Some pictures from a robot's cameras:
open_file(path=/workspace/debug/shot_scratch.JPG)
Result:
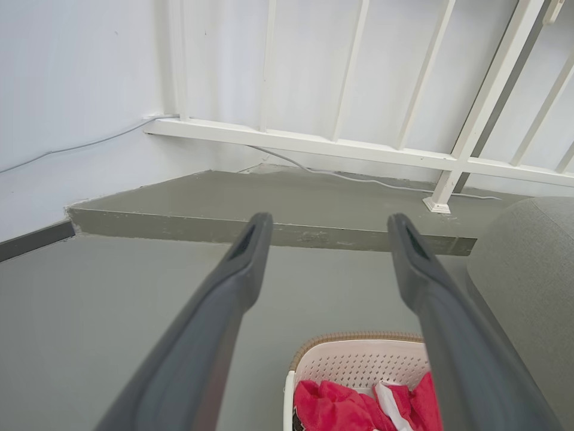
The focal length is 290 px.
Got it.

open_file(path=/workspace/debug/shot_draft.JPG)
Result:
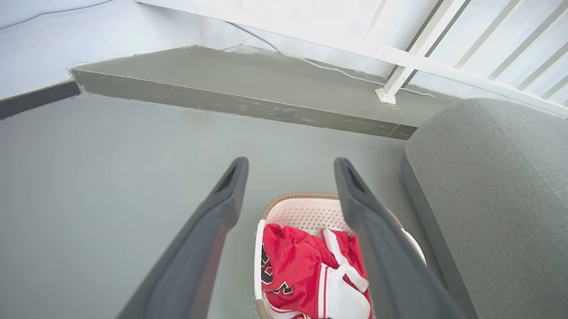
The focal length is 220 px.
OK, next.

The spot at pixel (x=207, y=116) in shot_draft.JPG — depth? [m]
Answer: 0.648 m
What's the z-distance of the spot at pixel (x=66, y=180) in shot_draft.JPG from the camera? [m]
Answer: 0.437 m
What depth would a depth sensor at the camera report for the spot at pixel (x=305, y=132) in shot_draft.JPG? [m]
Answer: 0.716 m
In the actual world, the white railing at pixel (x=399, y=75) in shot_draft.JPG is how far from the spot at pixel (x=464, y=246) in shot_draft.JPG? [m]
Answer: 0.590 m
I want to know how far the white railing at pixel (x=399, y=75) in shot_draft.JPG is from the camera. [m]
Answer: 0.773 m
